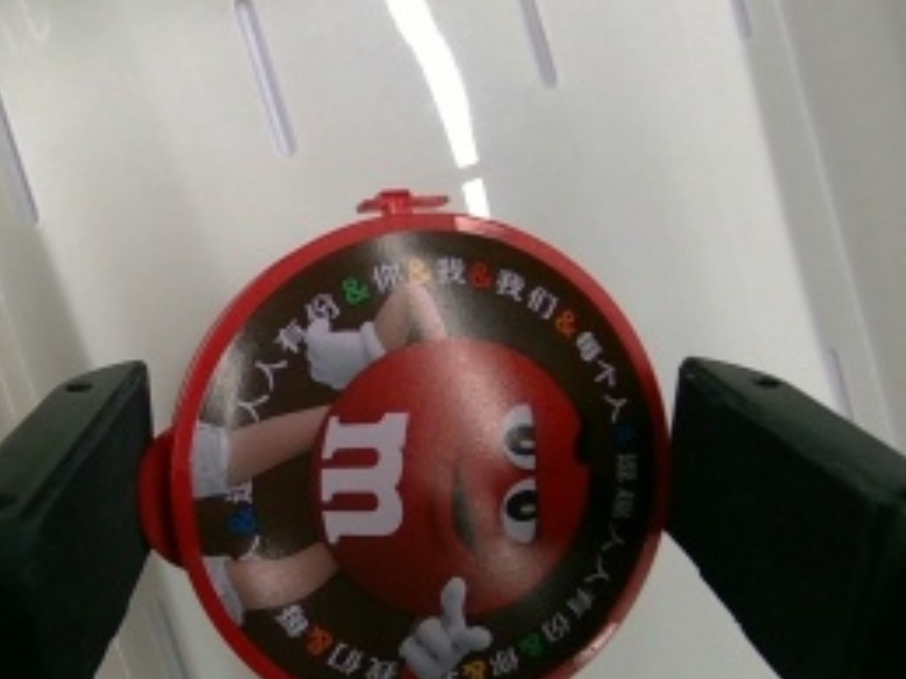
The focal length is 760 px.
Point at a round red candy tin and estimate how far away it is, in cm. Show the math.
Pixel: (404, 467)
Edge pixels: (218, 623), (624, 318)
Span in pixels = √((624 - 218)² + (623 - 318)²) = 508 px
Actual span ≈ 5.2 cm
Distance from the camera = focal length · actual span / span in pixels = 760 · 5.2 / 508 = 7.8 cm
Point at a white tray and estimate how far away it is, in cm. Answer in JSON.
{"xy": [138, 99], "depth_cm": 15.8}
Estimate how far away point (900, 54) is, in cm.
16.5
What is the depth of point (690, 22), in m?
0.185
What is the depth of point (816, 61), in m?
0.183
